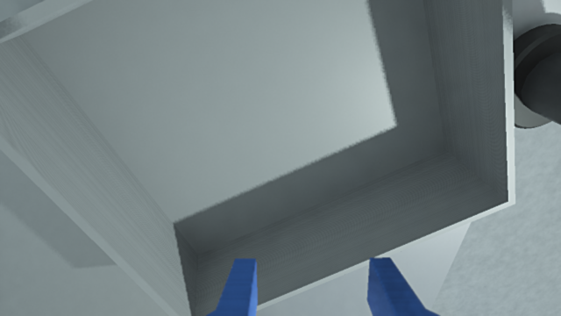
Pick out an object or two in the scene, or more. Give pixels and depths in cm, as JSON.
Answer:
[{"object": "bin", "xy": [260, 132], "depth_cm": 29.2}]

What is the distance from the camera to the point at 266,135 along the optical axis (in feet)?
0.97

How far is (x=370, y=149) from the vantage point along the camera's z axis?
32.0 centimetres

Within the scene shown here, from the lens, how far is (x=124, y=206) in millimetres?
256

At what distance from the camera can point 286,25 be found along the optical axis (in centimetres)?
25.2

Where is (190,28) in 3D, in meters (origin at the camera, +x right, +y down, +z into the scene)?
(-0.063, -0.091, 0.242)

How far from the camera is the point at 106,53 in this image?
241 mm

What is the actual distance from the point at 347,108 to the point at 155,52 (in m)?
0.16

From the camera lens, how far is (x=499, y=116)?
0.23 m

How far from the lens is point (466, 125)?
0.905ft

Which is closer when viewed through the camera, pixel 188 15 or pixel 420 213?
pixel 188 15

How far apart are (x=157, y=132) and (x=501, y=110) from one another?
0.818ft

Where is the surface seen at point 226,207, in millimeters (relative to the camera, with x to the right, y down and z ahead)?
(-51, 47, 326)

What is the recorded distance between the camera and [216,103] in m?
0.27

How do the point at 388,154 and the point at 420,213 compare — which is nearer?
the point at 420,213

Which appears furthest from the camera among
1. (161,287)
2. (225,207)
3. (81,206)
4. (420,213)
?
(225,207)

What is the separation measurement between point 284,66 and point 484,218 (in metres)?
1.93

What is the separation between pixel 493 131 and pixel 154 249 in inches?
10.55
